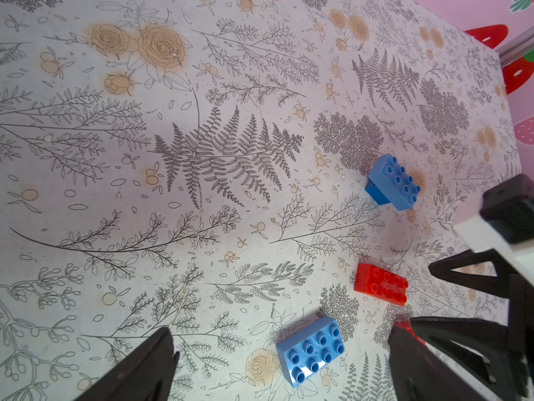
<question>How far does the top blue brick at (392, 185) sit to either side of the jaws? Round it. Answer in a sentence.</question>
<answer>The side-to-side move that centers the gripper on the top blue brick at (392, 185) is 0.13 meters to the right.</answer>
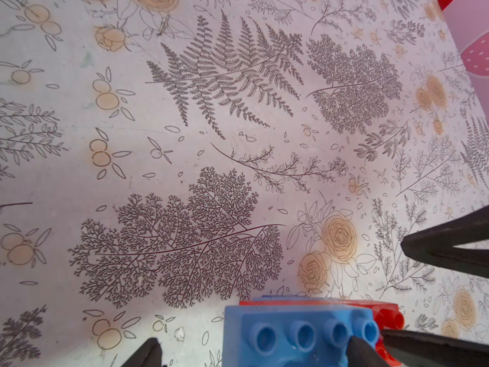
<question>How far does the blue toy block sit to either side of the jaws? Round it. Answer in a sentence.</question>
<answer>The side-to-side move that centers the gripper on the blue toy block is 0.01 meters to the right.</answer>
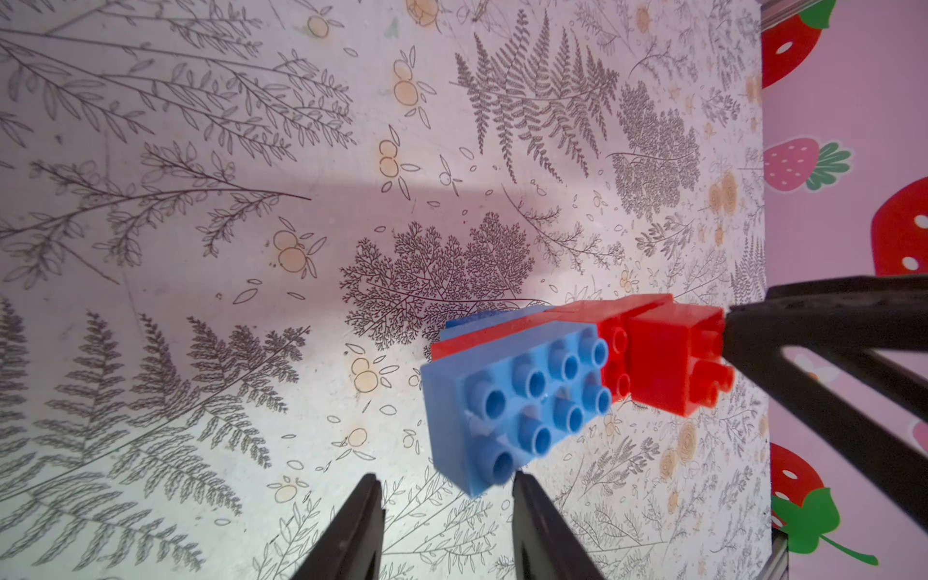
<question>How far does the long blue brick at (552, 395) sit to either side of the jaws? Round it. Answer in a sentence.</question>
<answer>The side-to-side move that centers the gripper on the long blue brick at (552, 395) is 0.03 meters to the right.</answer>
